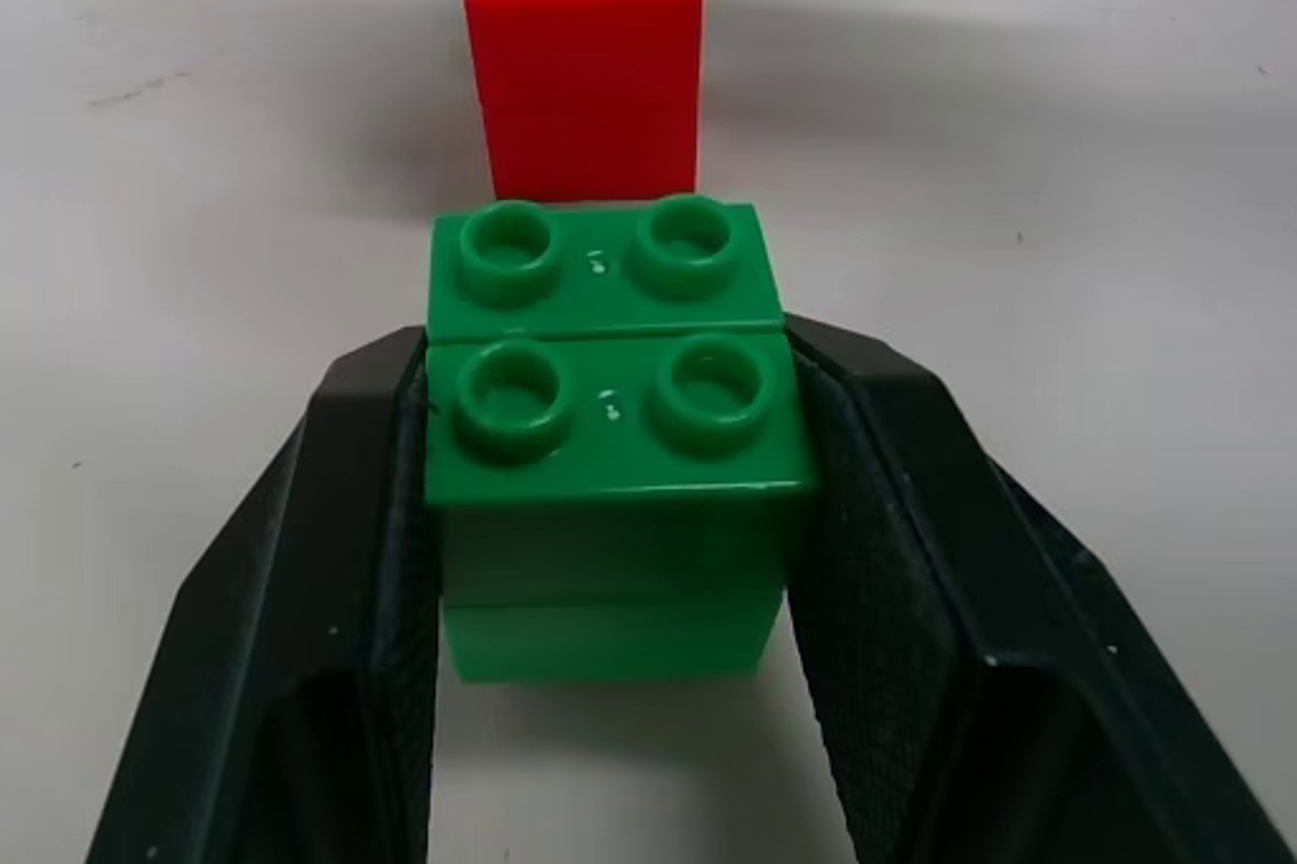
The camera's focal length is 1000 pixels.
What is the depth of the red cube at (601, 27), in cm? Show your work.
True span ≈ 2.9 cm
Edge pixels: (470, 32), (701, 24)
Span in the image = √((701 - 470)² + (32 - 24)²) = 231 px
Distance from the camera = focal length · true span / span in the image = 1000 · 2.9 / 231 = 12.6 cm
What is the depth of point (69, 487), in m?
0.127
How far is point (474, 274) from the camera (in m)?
0.090
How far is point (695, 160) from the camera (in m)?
0.140
